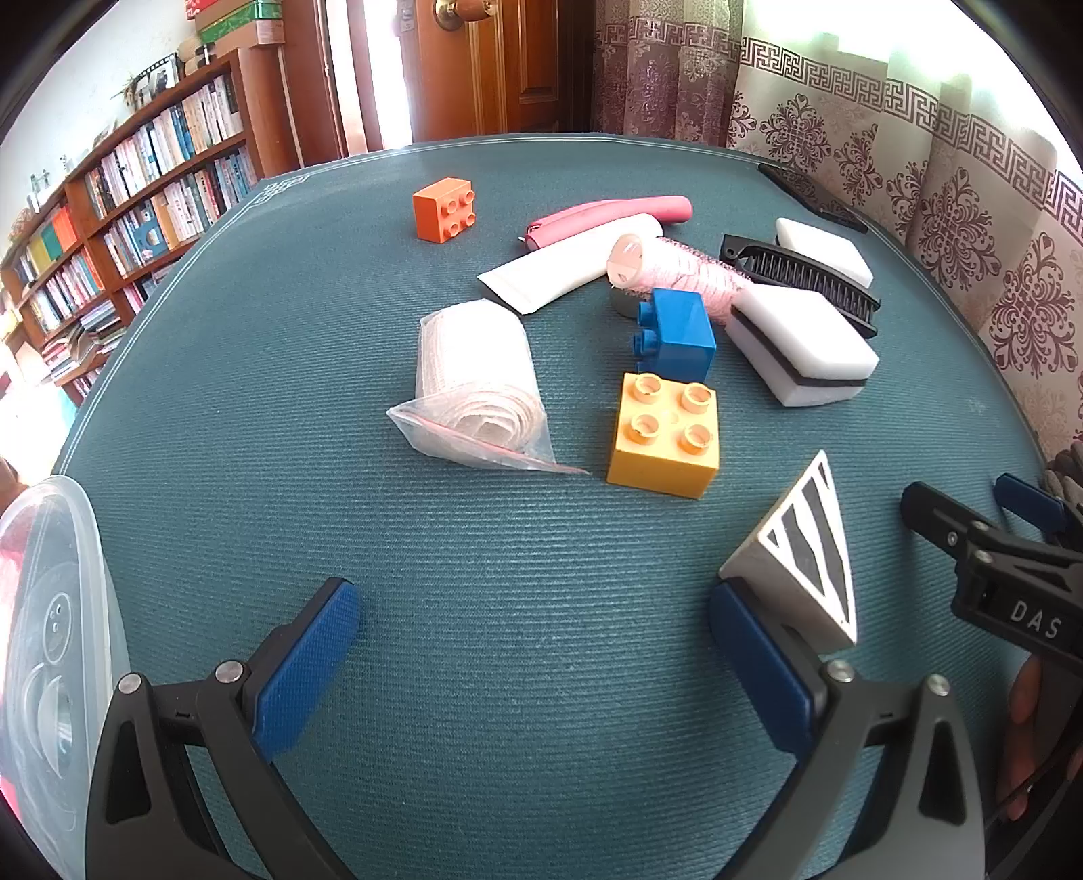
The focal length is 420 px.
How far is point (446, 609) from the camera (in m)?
0.106
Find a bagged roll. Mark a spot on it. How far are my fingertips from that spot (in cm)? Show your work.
Where the fingertips would meet: at (533, 571), depth ≈ 13.1 cm
Bagged roll: at (475, 411), depth ≈ 10.6 cm
Ahead = object depth - fingertip depth = 10.6 - 13.1 = -2.5 cm
Right of the fingertips ≈ -1.5 cm
Down from the fingertips ≈ -4.8 cm
Total distance = sqrt(ahead^2 + right^2 + down^2) = sqrt((-2.5)^2 + (-1.5)^2 + (-4.8)^2) = 5.6 cm
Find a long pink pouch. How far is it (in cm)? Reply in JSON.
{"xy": [667, 209], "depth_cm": 20.7}
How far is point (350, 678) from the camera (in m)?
0.094
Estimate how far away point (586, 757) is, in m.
0.084
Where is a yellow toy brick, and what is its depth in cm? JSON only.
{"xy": [667, 423], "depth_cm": 11.9}
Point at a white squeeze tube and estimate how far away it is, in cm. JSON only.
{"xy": [528, 282], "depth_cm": 17.3}
